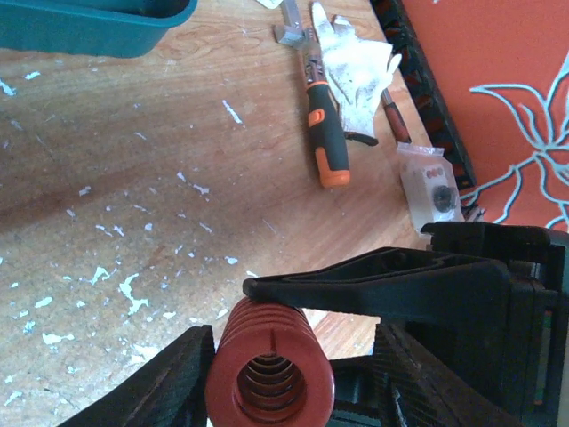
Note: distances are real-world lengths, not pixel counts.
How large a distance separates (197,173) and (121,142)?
6.4 centimetres

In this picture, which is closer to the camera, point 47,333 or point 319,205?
point 47,333

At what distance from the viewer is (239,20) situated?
1.216 ft

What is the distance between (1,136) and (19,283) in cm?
9.3

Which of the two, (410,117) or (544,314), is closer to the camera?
(544,314)

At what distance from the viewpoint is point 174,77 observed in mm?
303

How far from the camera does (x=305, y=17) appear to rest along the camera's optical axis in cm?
44.8

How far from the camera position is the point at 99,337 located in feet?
0.74

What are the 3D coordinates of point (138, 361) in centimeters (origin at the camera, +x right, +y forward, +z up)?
(-10.5, 23.7, -9.9)

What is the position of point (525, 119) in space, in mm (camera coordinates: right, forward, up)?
(394, 574, 164)

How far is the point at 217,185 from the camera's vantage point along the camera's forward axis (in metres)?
0.31

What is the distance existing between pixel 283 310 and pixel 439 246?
95 mm

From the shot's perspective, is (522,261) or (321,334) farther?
(321,334)

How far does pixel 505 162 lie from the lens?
61.9 centimetres

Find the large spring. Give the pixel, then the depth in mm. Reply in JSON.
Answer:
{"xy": [268, 369], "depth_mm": 92}

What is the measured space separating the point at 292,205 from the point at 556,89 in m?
0.48

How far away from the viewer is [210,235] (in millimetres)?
293

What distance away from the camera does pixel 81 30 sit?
8.59 inches
